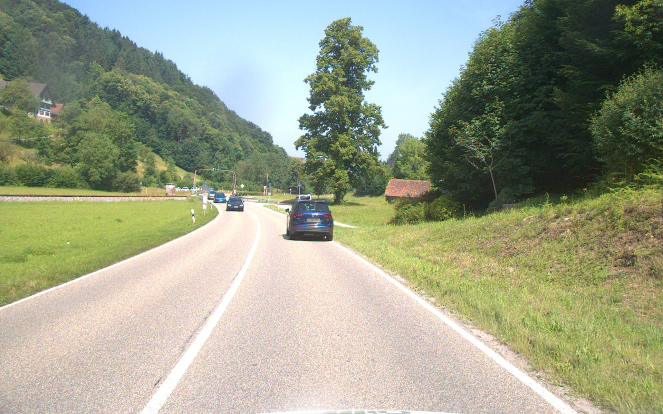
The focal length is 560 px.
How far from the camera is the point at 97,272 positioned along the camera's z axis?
11877 millimetres

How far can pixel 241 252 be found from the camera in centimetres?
1721

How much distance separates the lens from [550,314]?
7.18m

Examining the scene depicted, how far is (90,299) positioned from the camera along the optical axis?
343 inches

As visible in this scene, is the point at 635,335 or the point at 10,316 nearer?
the point at 635,335

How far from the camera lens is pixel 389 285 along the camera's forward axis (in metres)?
10.7

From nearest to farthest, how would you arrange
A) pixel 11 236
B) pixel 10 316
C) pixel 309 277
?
pixel 10 316
pixel 309 277
pixel 11 236

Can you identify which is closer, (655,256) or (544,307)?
(544,307)

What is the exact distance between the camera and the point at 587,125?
819 inches

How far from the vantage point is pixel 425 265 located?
40.1ft

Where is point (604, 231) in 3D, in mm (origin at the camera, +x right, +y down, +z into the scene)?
(4956, 495, 10346)

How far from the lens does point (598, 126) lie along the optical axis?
680 inches

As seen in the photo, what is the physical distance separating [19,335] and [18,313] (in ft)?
5.13

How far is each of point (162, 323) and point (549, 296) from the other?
214 inches

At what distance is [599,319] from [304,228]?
51.8ft

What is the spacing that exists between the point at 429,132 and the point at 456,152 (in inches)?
117

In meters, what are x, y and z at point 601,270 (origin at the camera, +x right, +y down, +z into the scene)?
(4.23, 1.02, 8.91)

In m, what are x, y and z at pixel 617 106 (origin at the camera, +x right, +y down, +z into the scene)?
(8.34, -2.77, 16.57)

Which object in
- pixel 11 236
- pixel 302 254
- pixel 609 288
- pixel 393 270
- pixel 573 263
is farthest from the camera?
pixel 11 236

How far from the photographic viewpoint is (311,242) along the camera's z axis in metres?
22.4

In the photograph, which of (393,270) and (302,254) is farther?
(302,254)

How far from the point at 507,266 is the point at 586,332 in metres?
4.65

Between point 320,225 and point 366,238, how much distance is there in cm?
205
